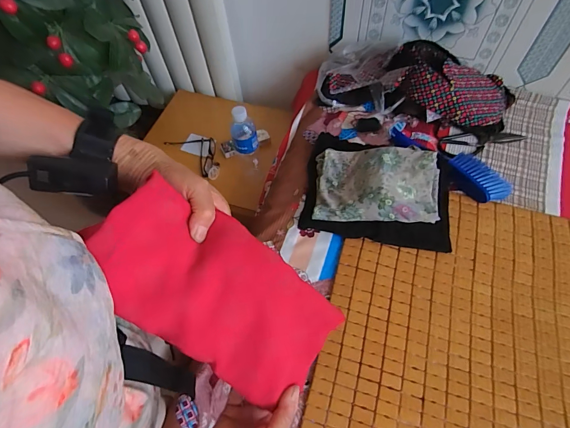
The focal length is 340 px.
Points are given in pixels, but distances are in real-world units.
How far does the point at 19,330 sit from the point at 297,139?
0.720 metres

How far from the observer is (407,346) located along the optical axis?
56.8 centimetres

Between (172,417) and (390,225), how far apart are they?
49.8 centimetres

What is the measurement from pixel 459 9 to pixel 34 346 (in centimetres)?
91.7

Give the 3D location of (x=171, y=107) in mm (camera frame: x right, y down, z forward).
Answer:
(-375, -351, 1120)

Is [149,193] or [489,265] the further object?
[489,265]

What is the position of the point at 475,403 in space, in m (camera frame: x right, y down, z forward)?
(0.299, 0.297, 0.531)

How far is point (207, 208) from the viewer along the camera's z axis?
0.321m

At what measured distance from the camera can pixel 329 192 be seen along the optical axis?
68.9 cm

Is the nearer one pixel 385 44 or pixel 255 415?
pixel 255 415

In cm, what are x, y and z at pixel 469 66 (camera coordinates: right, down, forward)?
(44.7, -35.9, 82.2)

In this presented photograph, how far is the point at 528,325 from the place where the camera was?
0.591m

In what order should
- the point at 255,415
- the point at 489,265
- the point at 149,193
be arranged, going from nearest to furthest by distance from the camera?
the point at 149,193 < the point at 255,415 < the point at 489,265

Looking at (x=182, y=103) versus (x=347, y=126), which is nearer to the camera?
(x=347, y=126)

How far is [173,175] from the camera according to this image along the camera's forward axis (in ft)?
1.083

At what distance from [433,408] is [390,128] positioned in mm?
577

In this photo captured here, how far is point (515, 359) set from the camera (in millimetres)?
562

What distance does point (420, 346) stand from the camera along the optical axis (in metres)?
0.570

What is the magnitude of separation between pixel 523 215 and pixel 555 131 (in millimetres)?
262

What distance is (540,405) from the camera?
52.8cm

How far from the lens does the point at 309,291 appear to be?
36.9cm

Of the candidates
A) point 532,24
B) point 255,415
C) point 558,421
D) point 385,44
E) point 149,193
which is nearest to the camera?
point 149,193

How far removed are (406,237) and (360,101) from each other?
39.2 centimetres
